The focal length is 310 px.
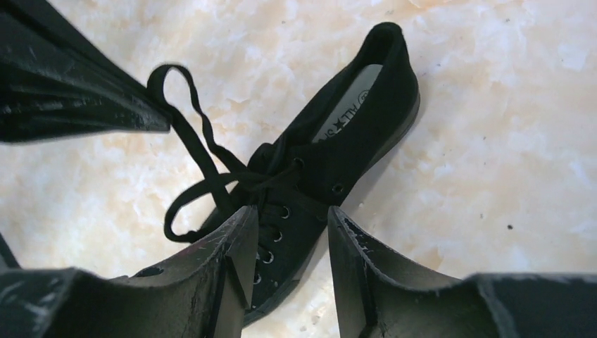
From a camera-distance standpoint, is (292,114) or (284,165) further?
(292,114)

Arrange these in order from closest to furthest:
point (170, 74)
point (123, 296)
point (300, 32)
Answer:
point (123, 296)
point (300, 32)
point (170, 74)

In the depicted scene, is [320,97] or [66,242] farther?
[66,242]

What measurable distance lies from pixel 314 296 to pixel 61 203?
1.100ft

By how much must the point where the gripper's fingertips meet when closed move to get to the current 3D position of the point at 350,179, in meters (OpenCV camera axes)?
(0.038, -0.015, 0.051)

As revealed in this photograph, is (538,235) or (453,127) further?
(453,127)

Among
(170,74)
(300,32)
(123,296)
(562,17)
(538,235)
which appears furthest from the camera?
(170,74)

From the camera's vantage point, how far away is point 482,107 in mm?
216

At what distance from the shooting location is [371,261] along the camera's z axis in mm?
83

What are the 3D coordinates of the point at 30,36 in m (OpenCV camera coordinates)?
(-0.104, -0.052, 0.117)

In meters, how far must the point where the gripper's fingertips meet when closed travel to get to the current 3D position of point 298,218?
0.054

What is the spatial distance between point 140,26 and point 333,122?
0.323m

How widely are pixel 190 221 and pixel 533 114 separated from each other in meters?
0.290

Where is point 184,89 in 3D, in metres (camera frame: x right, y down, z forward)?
(-0.123, -0.088, 0.328)

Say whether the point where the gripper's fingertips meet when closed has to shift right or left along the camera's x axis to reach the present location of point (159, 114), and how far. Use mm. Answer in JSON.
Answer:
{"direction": "left", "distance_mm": 70}

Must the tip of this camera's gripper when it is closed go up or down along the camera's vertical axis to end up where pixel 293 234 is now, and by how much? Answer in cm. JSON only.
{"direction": "down", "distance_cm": 2.2}

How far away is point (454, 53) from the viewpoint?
23.1 centimetres

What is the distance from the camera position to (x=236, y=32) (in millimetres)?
318

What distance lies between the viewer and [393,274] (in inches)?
2.84

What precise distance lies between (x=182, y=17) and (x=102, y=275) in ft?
0.990

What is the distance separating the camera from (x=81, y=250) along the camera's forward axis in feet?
1.108

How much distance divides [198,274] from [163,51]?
0.355 meters

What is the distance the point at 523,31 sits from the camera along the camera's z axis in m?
0.217

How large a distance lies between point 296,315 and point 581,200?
205 mm

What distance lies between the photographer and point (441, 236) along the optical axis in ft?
0.685

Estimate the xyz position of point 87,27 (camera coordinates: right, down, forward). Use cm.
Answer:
(-29.9, -20.3, 42.5)

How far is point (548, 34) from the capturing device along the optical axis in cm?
21.0
